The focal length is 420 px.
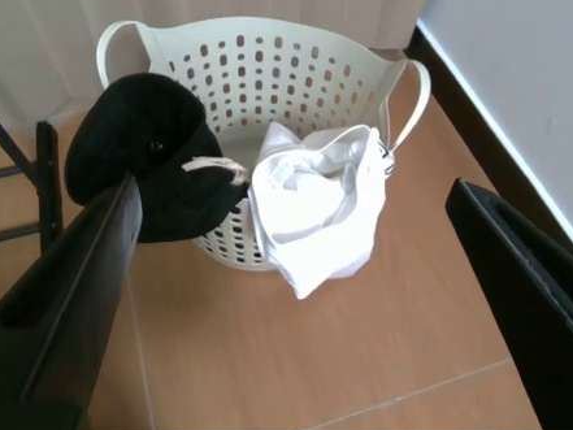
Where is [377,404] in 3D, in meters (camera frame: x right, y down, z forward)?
(0.161, 0.338, 0.760)

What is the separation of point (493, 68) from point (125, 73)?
81.8cm

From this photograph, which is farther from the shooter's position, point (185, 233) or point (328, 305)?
point (328, 305)

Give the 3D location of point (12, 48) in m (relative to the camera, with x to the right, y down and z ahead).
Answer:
(-0.554, -0.336, 0.820)

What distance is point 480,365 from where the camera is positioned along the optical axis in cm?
81.4

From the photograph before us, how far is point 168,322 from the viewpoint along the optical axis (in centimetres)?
79.7

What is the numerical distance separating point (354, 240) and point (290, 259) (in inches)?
3.27

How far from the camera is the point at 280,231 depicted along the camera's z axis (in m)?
0.52

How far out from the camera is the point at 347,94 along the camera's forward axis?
77.5cm

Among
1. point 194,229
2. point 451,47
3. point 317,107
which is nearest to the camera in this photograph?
point 194,229

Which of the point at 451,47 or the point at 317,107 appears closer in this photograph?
the point at 317,107

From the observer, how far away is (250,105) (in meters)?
0.90

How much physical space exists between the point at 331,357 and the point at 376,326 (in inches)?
4.24

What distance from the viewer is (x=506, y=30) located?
2.861 ft

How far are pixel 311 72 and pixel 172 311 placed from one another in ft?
1.73

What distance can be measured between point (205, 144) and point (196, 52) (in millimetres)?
276

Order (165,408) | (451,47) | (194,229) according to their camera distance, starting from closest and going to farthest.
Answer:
(194,229), (165,408), (451,47)

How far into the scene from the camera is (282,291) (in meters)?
0.84

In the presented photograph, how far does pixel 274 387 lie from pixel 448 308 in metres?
0.38

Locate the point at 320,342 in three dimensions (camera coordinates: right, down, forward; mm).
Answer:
(63, 241, 803)

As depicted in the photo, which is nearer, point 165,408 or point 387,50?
point 165,408

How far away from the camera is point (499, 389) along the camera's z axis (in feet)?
2.62

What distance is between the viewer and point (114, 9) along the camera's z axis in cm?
83.0
